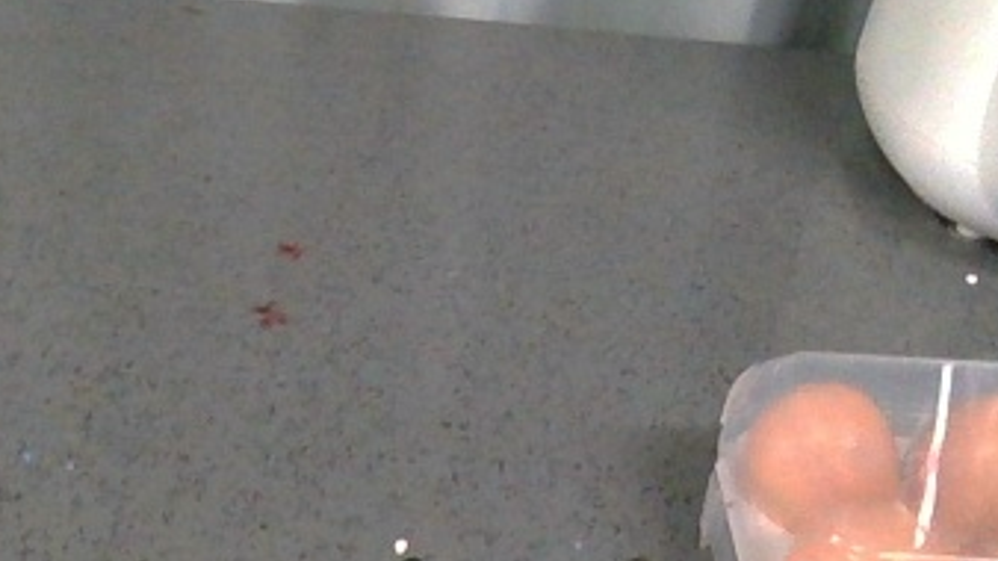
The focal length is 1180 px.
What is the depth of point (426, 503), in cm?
36.4
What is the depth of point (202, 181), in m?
0.53
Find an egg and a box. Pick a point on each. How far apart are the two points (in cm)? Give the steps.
Egg: at (822, 447), depth ~ 30.8 cm
Box: at (931, 535), depth ~ 28.0 cm
Difference in the image plane ~ 2.5 cm
Depth difference = 30.8 - 28.0 = 2.8 cm
Straight-line distance = sqrt(difference in the image plane**2 + depth difference**2) = sqrt(2.5**2 + 2.8**2) = 3.8 cm
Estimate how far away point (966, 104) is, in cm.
48.2
